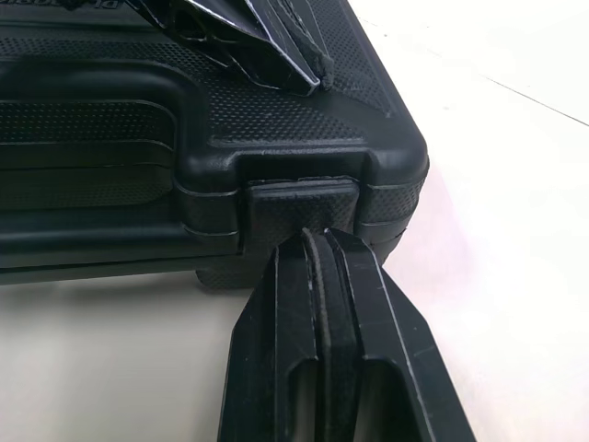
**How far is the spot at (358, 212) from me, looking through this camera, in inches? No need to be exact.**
~4 in

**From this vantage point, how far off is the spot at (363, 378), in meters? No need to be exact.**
~0.06 m

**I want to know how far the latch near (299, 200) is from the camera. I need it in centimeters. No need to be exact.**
~9 cm

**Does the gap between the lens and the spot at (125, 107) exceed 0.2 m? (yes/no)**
no

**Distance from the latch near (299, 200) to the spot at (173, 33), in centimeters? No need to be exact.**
~6 cm

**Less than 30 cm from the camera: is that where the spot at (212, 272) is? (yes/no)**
yes

